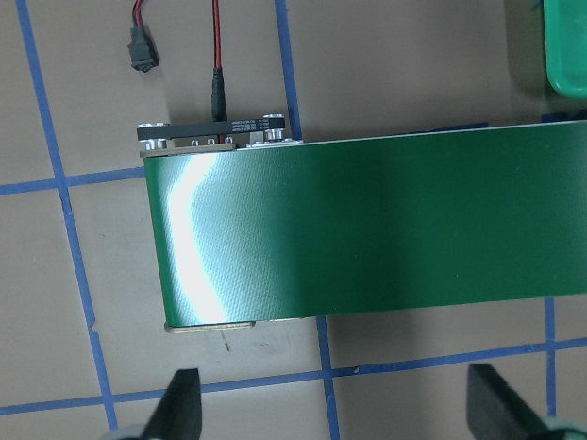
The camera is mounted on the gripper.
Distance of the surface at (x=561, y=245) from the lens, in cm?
The distance between the lens and the surface at (x=561, y=245) is 37 centimeters.
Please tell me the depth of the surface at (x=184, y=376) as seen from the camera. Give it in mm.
The camera is separated from the surface at (x=184, y=376) by 139 millimeters.
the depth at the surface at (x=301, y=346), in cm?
The surface at (x=301, y=346) is at a depth of 47 centimeters.
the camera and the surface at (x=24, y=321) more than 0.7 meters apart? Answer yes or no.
No.
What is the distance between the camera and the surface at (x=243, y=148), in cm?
The range from the camera to the surface at (x=243, y=148) is 36 centimeters.
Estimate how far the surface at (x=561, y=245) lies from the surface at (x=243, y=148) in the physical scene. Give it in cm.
The 3D distance between the surface at (x=243, y=148) and the surface at (x=561, y=245) comes to 28 centimeters.
